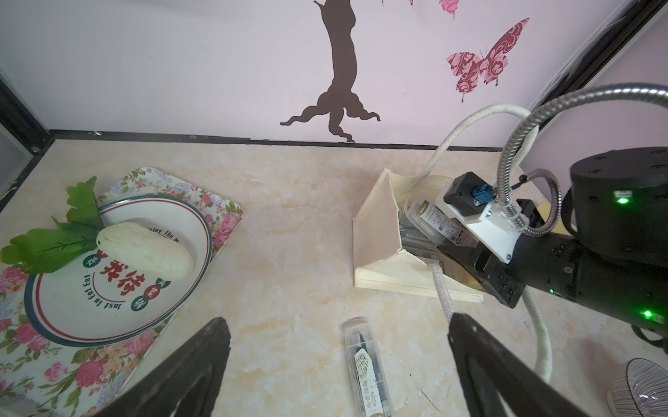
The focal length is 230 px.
Input: Will a move to the left bring the gripper farther from the plate at <91, 304>? True or false?
Output: false
Input: From the gripper's fingertips, is the white toy vegetable at <149, 252> farther than 61 cm away in a straight line? True or false?
Output: false
